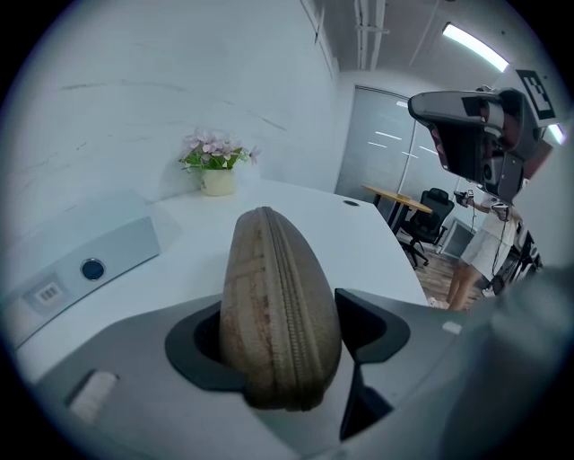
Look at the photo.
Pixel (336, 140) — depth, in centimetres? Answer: 182.7cm
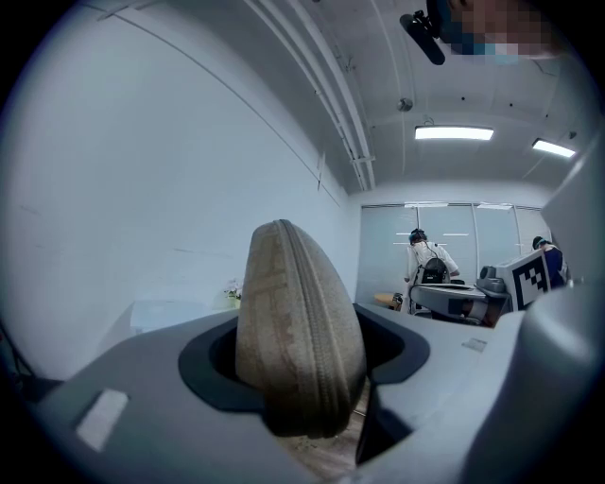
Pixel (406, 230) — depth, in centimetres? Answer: 215.2cm
